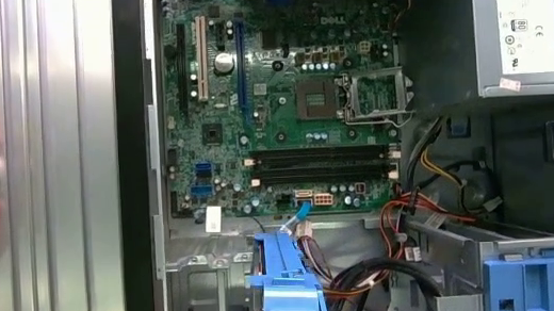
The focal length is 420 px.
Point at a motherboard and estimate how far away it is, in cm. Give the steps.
Position in the image: (287, 97)
Endpoints: (284, 2), (288, 212)
Apparent span = √((288 − 284)² + (212 − 2)²) = 210 px
Physical span ≈ 22.1 cm
Depth = focal length × physical span ÷ apparent span = 420 × 22.1 ÷ 210 = 44.2 cm
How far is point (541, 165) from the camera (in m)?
0.376
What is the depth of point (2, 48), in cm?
45.6
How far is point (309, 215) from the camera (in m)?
0.451
